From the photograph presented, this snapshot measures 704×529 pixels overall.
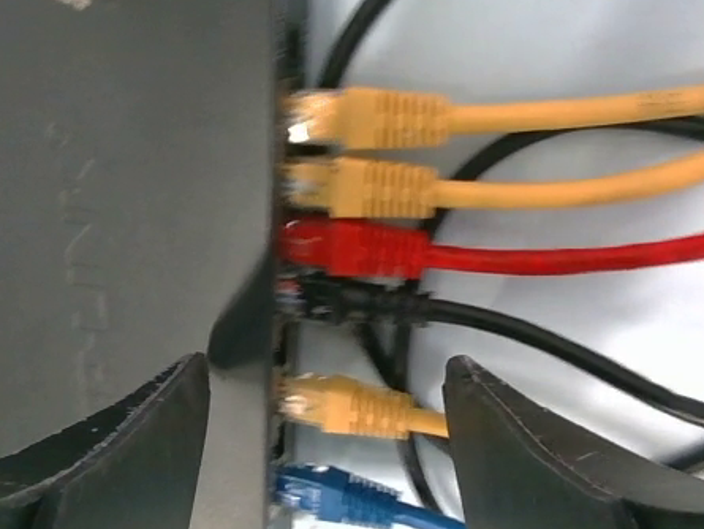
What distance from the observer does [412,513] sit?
0.538 feet

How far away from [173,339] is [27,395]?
5.4cm

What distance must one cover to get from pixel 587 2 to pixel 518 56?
1.7 cm

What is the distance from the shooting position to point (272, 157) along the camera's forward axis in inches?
5.27

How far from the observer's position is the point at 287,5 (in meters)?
0.13

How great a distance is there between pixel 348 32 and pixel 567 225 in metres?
0.07

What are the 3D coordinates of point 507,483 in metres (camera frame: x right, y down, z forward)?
(0.025, 0.035, 0.098)

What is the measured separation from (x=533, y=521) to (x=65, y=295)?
0.13 m

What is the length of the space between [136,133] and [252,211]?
0.103ft

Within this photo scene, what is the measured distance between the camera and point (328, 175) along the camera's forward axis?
0.452 ft

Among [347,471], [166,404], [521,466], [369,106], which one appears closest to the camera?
[521,466]

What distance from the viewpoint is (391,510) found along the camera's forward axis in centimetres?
16.4

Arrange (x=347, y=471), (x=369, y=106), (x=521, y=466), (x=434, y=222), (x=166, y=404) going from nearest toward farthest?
(x=521, y=466) → (x=166, y=404) → (x=369, y=106) → (x=434, y=222) → (x=347, y=471)

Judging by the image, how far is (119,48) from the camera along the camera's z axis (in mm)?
134

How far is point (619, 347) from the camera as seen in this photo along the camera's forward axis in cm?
15.8

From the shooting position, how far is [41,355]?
0.17m

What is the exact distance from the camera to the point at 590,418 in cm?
16.5

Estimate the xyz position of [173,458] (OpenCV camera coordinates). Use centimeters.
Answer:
(-3.4, 3.7, 11.5)

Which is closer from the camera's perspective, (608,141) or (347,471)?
(608,141)

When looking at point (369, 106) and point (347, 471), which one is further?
point (347, 471)

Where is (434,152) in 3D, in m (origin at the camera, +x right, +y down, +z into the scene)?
(0.019, -0.026, 0.149)

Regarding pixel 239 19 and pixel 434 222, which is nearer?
pixel 239 19

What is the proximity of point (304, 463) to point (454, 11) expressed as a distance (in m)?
0.13
